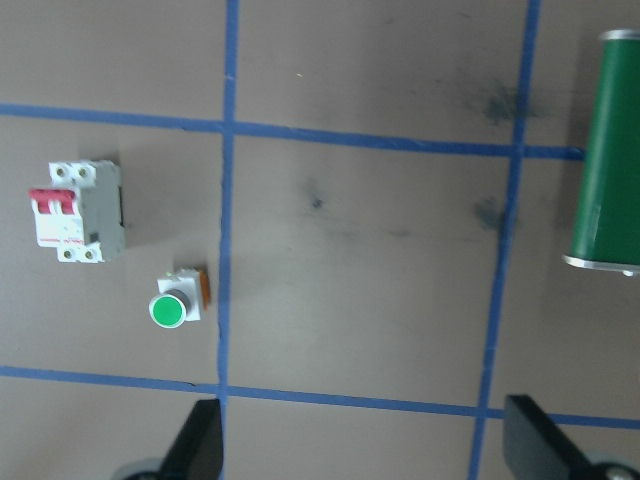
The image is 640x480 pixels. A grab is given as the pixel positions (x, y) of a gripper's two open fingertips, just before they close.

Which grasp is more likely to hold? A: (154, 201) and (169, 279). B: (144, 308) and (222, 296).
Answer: B

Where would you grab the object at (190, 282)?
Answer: [[131, 283], [228, 314]]

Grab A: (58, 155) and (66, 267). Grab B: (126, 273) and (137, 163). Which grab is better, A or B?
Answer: A

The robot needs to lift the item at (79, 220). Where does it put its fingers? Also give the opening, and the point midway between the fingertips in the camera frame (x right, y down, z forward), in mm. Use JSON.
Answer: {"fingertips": [[28, 220], [130, 204]], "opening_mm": 85, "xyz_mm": [-196, -20, 367]}

